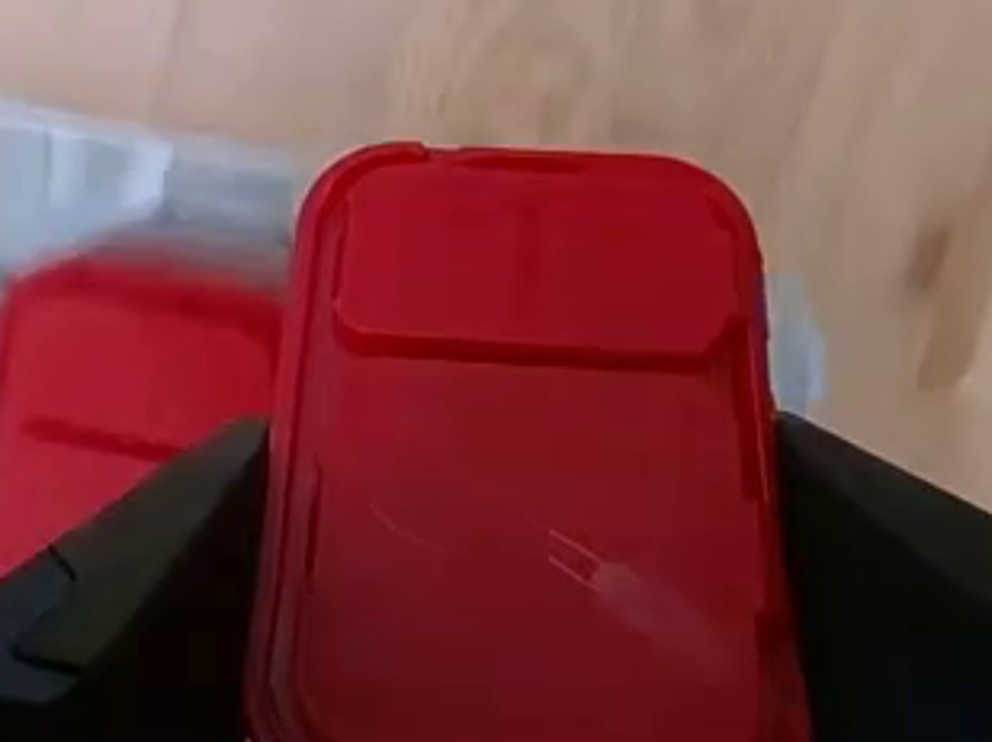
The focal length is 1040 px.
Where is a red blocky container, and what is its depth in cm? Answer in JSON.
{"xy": [528, 676], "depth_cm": 8.5}
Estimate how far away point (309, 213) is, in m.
0.103
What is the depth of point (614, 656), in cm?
8.5
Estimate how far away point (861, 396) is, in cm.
25.5
